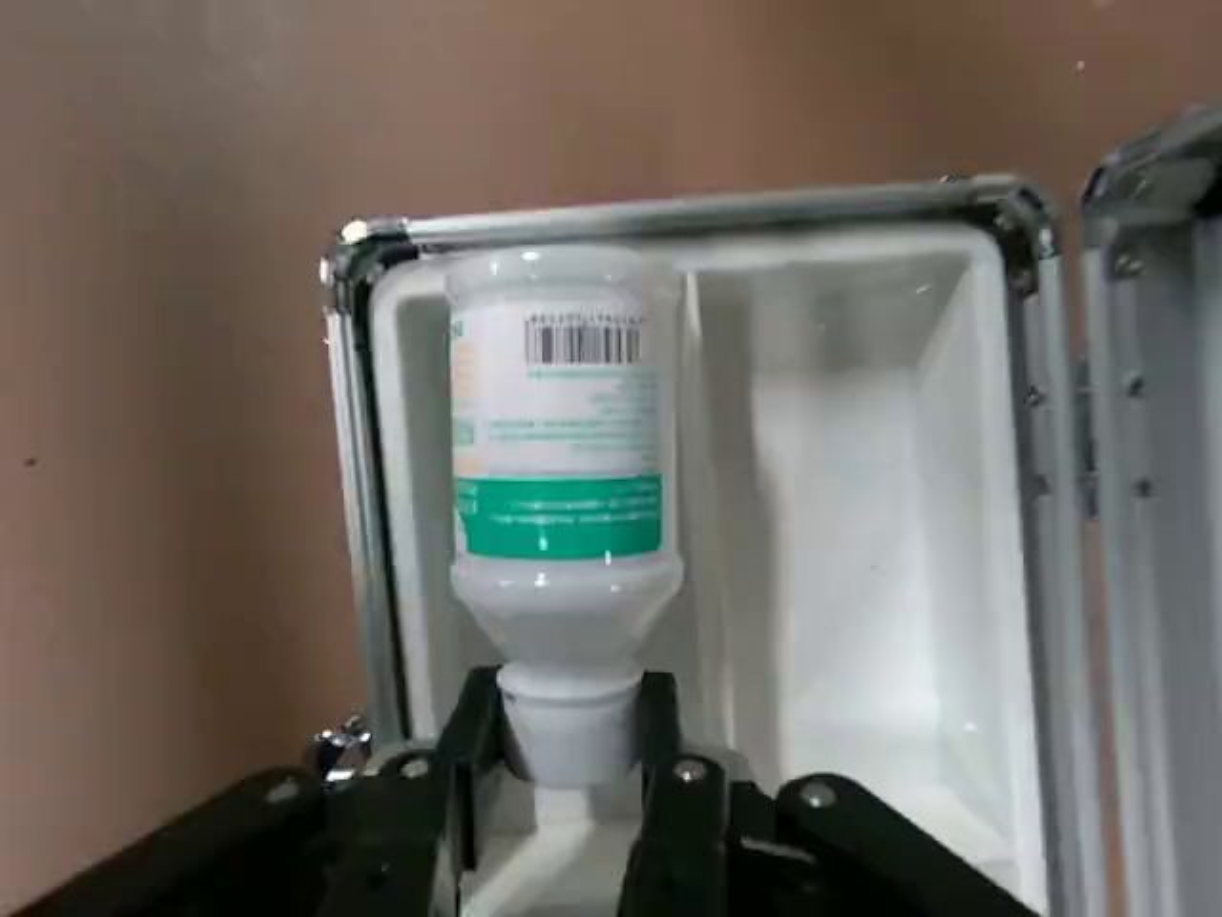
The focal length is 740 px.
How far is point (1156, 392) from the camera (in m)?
0.159
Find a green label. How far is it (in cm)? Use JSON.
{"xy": [592, 516], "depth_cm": 12.6}
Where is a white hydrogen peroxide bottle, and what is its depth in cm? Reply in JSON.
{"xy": [566, 572], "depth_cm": 12.5}
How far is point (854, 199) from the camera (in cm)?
16.2
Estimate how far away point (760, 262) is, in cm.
16.6
